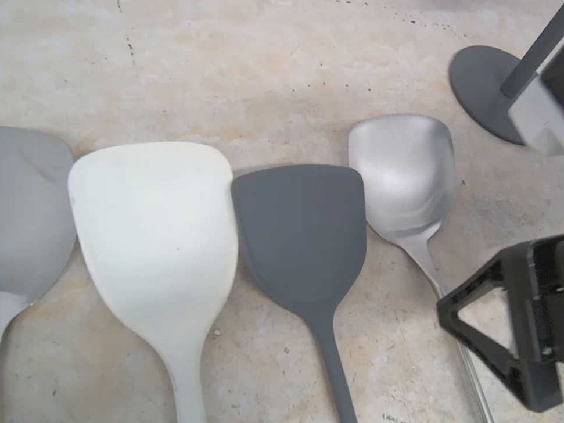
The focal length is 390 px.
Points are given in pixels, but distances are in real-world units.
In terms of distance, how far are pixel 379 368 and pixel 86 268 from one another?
0.194 meters

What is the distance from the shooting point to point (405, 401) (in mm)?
241

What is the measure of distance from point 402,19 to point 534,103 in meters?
0.318

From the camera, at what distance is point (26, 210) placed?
0.790ft

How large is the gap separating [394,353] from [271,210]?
0.123 m

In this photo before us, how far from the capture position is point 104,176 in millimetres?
231

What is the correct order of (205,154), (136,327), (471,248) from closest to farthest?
(136,327) → (205,154) → (471,248)

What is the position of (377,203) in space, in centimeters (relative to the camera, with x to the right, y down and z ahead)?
(7.6, -0.5, 29.8)

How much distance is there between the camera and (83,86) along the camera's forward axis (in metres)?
0.321

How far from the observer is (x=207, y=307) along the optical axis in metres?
0.238

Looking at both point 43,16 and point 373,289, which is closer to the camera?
point 373,289

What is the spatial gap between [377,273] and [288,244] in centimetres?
7.7

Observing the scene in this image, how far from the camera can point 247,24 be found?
1.293ft

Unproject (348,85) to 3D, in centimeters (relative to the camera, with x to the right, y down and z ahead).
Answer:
(6.7, -11.2, 37.8)

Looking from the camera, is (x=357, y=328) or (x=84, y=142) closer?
(x=357, y=328)

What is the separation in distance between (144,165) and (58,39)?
0.564 feet

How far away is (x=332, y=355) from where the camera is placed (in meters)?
0.240

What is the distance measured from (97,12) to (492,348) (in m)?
0.385

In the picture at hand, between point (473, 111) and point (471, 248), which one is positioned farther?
point (473, 111)

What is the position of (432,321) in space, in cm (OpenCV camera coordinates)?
(11.2, 7.6, 27.2)

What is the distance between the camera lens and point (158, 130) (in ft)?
1.027

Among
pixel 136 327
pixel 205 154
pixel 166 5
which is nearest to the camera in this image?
pixel 136 327

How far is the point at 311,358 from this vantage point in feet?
0.804
